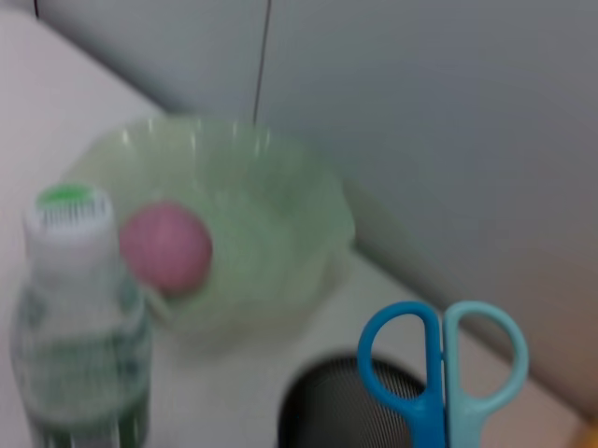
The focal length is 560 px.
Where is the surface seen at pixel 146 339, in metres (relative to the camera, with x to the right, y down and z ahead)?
(-0.072, 0.052, 0.257)

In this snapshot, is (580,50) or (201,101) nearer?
(580,50)

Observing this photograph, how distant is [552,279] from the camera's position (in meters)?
0.389

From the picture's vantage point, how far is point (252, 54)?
50.1cm

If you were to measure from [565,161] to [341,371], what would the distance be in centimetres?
19.4

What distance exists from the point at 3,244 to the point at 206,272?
157 millimetres

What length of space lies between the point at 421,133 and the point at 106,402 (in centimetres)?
27.7

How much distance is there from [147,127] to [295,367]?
22.9 centimetres

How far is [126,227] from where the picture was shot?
1.270 feet

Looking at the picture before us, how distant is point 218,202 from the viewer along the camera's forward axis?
19.24 inches

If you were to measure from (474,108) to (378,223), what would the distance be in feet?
0.442

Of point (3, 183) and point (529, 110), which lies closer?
point (529, 110)

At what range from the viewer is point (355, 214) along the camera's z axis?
19.32 inches

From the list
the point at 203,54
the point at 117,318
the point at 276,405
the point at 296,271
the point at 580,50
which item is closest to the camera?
the point at 117,318

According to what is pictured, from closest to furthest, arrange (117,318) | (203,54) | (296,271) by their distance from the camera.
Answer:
(117,318) < (296,271) < (203,54)

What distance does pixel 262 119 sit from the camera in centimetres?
52.7

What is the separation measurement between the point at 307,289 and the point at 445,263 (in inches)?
5.00

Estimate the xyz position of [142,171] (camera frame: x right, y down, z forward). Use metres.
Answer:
(-0.132, -0.044, 0.460)

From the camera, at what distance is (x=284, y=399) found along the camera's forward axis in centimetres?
25.3

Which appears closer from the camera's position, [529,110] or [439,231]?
[529,110]

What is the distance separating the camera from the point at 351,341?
1.361 ft

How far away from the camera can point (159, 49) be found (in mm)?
595

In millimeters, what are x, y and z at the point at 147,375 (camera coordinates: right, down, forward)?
(-74, 71, 268)
